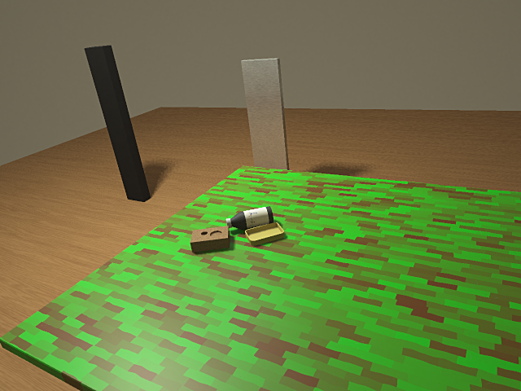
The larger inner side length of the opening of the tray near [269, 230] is 10.2 centimetres.
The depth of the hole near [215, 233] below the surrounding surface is 0.6 centimetres.
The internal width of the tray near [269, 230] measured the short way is 6.8 centimetres.
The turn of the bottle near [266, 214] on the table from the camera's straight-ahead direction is 81°.
